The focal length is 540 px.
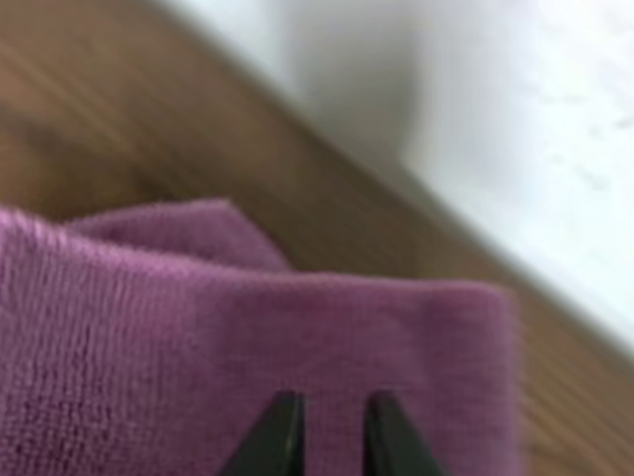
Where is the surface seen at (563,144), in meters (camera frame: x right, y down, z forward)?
(0.120, -0.045, 0.259)

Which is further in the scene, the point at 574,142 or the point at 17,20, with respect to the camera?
the point at 574,142

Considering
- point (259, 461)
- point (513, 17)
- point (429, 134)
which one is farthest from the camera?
point (429, 134)

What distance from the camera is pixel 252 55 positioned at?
10.90 inches

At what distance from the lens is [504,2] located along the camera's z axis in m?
0.211

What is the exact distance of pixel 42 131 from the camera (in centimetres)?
21.6

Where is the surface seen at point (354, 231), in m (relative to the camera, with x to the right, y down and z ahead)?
(0.019, -0.003, 0.267)

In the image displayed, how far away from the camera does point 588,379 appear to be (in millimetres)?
312

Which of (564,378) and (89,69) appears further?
(564,378)

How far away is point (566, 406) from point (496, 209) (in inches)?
4.60

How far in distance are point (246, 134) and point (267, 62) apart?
0.163 ft

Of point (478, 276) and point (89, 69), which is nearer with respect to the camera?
point (89, 69)

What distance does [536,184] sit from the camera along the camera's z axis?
0.287 m

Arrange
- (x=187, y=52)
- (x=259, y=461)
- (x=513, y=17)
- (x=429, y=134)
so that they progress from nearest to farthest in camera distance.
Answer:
(x=259, y=461), (x=513, y=17), (x=187, y=52), (x=429, y=134)

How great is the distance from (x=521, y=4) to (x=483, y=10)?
0.051 ft

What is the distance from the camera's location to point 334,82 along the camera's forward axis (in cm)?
28.3

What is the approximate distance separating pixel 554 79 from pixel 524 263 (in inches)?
4.78

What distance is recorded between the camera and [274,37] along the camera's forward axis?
0.272 m

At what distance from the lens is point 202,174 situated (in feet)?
0.792

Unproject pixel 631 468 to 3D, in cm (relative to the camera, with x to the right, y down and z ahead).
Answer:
(18.3, 13.4, 31.1)

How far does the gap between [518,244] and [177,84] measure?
0.698 feet

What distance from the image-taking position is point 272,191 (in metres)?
0.253

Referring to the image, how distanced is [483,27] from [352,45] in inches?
2.52
